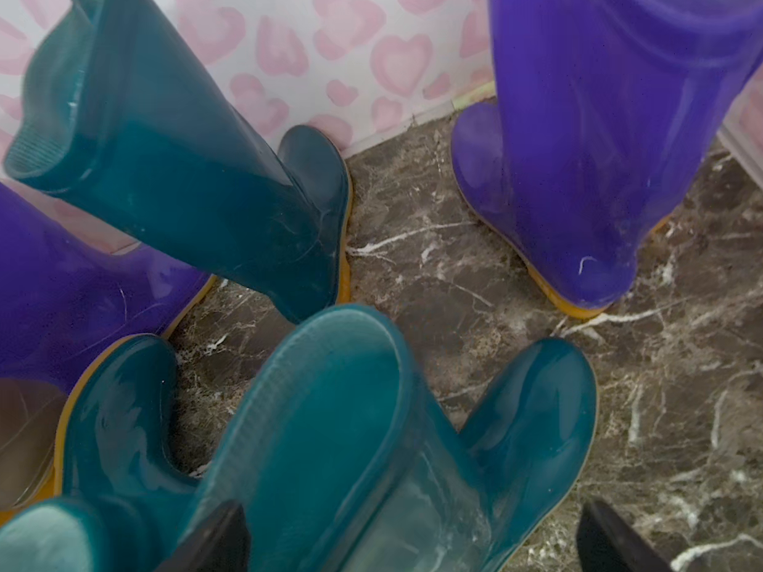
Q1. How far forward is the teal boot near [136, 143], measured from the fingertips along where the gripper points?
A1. 15.6 centimetres from the fingertips.

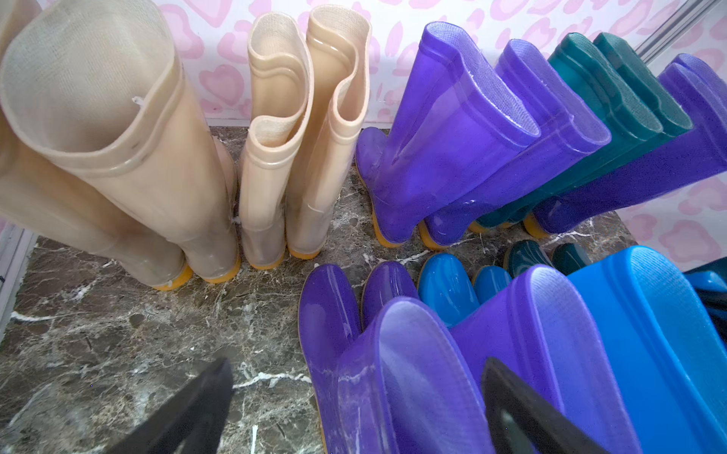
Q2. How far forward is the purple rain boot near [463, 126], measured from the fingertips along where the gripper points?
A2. 19.0 centimetres from the fingertips.

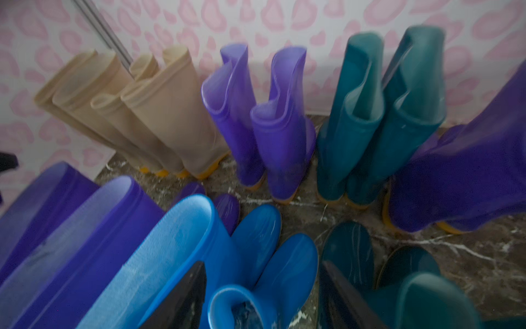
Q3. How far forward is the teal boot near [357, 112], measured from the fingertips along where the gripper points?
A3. 14.5 centimetres from the fingertips.

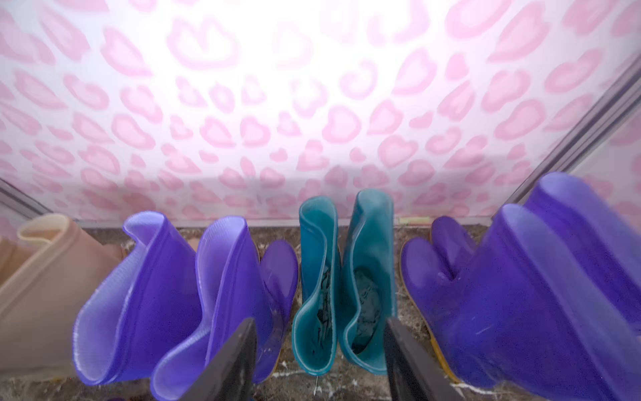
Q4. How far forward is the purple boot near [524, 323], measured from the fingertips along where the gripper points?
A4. 8.9 centimetres from the fingertips.

